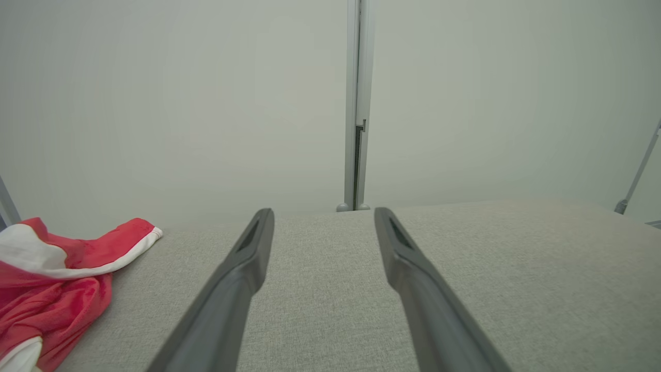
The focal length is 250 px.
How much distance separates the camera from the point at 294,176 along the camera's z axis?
76.2 centimetres

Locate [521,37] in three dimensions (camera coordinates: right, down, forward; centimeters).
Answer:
(52.2, -44.2, 66.9)

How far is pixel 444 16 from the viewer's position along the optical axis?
630mm

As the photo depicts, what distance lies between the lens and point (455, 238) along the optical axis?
0.384 metres

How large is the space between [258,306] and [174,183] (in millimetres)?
600

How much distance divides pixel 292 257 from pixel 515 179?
859 mm

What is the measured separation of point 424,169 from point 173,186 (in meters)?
0.751

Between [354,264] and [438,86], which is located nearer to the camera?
[354,264]

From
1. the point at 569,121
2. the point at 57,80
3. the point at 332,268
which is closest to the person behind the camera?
the point at 332,268

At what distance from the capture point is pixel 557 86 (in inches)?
28.89

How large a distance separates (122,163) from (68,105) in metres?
0.180

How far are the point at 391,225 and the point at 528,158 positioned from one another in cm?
97.3

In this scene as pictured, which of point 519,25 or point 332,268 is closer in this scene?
point 332,268

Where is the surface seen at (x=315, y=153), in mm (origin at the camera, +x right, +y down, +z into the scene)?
(-49, -129, 744)

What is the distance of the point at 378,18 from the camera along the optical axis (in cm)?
61.8

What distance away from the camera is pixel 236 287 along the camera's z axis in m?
0.070

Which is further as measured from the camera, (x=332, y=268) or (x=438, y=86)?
(x=438, y=86)

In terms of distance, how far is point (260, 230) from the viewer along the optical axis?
0.090 meters

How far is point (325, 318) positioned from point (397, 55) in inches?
26.01

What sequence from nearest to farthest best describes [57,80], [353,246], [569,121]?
[353,246]
[57,80]
[569,121]

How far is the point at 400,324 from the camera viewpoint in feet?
0.809

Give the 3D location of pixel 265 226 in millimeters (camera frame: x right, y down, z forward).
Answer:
(-24, 11, 93)

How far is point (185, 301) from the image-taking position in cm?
27.4
